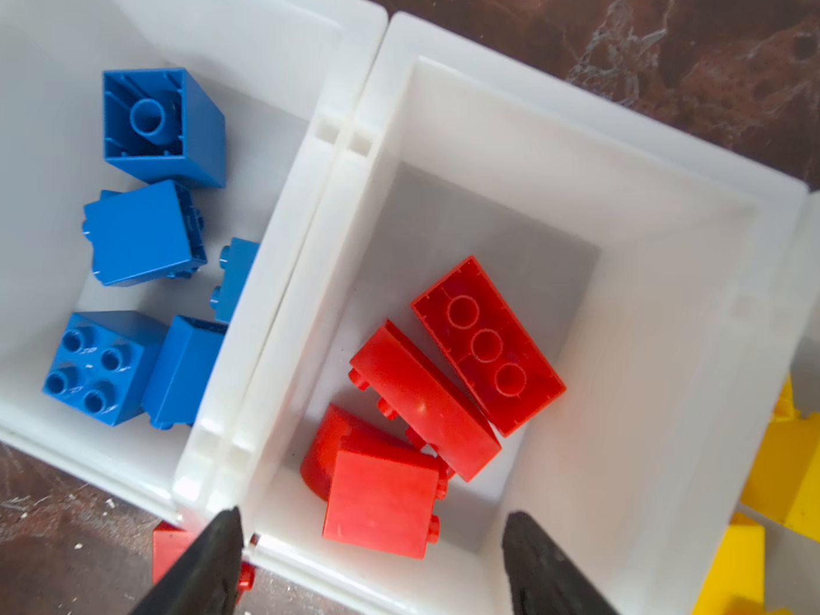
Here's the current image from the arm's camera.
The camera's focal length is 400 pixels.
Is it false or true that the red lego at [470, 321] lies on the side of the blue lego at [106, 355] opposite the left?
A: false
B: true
B
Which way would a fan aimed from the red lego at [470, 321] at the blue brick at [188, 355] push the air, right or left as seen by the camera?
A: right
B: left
B
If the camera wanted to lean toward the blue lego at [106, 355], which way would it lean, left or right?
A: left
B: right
A
